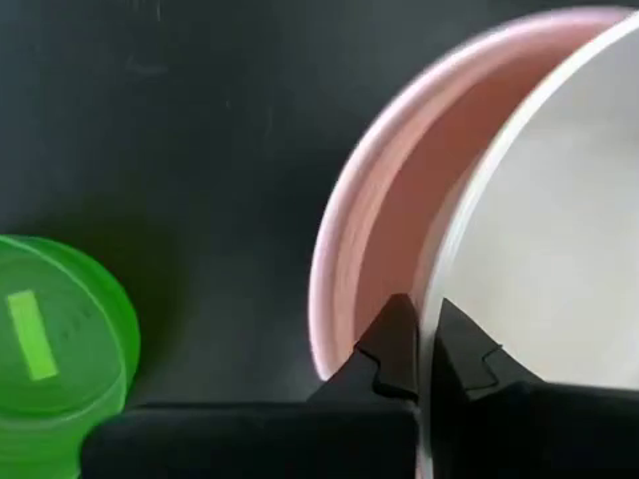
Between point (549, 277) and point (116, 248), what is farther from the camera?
point (116, 248)

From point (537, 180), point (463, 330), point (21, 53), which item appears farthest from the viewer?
point (21, 53)

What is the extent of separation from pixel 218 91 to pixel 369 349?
0.16m

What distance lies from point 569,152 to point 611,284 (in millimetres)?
52

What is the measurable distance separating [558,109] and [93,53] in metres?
0.18

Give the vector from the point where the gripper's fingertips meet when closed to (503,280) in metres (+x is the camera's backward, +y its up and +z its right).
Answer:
(-0.028, 0.006, 0.039)

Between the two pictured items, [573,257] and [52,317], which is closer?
[573,257]

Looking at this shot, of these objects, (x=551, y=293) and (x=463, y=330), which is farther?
(x=551, y=293)

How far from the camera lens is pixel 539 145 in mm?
123

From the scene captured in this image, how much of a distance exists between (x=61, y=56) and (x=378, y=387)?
195 mm

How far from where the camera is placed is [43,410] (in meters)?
0.19

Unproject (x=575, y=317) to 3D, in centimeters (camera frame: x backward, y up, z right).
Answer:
(-14.2, -2.7, 8.9)

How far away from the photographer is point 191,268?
0.20 metres

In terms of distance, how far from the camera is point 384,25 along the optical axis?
0.647 ft

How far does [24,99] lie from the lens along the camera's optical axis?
186mm

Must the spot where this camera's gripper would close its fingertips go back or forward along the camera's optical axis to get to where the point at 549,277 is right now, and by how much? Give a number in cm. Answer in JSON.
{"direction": "forward", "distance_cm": 3.0}

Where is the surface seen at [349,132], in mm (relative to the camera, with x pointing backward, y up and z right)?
(-196, 49, 14)

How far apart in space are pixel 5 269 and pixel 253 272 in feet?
0.32

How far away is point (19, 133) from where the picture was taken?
0.609 ft

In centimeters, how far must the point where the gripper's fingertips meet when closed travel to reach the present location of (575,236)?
7.4

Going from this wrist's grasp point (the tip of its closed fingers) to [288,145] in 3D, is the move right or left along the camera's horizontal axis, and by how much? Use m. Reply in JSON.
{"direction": "left", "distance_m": 0.034}

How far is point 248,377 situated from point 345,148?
0.11 m

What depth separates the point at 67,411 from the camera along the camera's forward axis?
191 mm

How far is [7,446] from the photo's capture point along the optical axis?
18.7 centimetres

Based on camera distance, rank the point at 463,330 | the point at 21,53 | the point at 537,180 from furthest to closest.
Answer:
1. the point at 21,53
2. the point at 537,180
3. the point at 463,330

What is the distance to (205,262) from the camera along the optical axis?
19.6 cm

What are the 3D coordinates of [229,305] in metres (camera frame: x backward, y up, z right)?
(-0.198, -0.030, -0.040)
